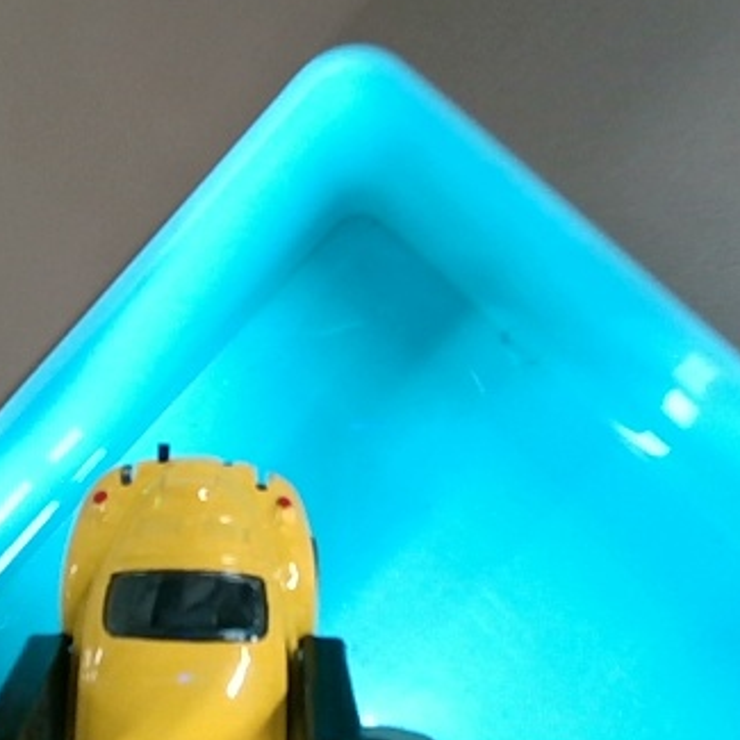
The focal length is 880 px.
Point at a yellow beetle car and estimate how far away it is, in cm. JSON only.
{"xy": [187, 602], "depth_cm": 14.1}
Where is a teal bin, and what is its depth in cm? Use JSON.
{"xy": [609, 563], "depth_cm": 26.5}
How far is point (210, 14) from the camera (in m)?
0.29
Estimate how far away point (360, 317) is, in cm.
27.9
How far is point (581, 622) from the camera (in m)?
0.27
